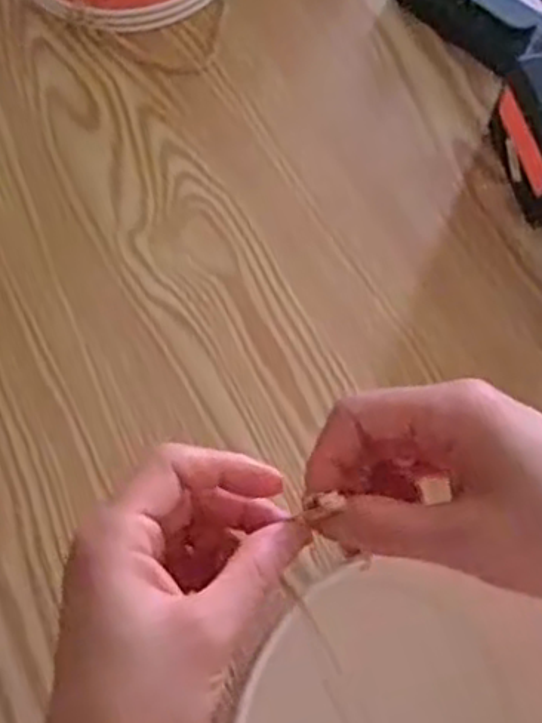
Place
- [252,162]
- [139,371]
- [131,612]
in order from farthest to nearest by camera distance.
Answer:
[252,162] → [139,371] → [131,612]

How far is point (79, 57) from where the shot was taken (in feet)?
1.981

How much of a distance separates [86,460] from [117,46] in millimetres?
286

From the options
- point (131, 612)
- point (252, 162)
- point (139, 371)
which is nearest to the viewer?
point (131, 612)

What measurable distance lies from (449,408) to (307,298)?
23.6 cm

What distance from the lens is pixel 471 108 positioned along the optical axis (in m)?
0.606

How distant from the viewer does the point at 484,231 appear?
22.77 inches

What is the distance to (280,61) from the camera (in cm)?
61.8

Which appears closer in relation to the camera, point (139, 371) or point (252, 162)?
point (139, 371)

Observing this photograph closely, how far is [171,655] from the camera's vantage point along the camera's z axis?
0.989 feet

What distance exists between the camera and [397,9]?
0.632 meters

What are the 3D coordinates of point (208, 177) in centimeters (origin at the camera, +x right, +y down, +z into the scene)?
(-4.0, -11.6, 57.9)

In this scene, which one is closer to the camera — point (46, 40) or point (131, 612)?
point (131, 612)

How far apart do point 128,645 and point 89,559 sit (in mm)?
32

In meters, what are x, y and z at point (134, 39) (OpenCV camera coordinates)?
(-0.093, -0.219, 0.613)

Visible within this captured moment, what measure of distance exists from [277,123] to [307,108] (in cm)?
2.3

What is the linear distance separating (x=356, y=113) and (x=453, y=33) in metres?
0.089

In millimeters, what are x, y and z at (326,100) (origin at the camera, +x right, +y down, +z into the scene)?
(36, -171, 608)

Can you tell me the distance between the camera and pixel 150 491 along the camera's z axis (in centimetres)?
32.6

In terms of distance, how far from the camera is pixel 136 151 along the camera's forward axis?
581 mm

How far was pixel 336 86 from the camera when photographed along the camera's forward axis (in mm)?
613

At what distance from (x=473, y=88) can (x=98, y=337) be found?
0.293m
